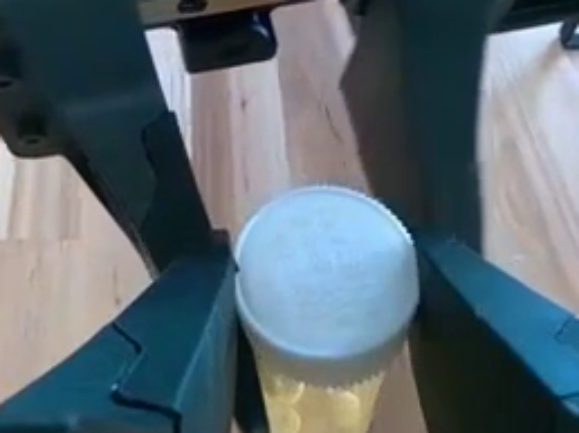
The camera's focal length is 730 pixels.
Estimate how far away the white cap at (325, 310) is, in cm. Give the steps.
Real size ≈ 2.6 cm
Endpoints: (325, 187), (325, 384)
Apparent size = 384 − 187 = 197 px
Distance from the camera = focal length × real size ÷ apparent size = 730 × 2.6 ÷ 197 = 9.6 cm
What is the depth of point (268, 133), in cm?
34.4
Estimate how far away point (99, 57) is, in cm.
12.8
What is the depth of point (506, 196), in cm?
33.4
